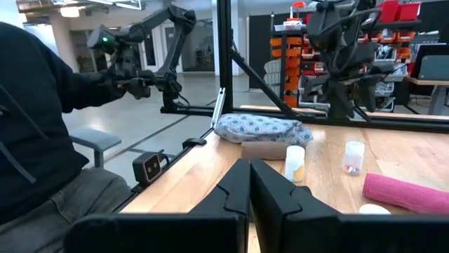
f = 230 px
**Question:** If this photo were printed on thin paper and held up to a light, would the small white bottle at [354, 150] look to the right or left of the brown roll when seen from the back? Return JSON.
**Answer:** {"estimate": "left"}

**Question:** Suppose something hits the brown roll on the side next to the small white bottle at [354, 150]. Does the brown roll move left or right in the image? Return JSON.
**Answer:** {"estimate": "left"}

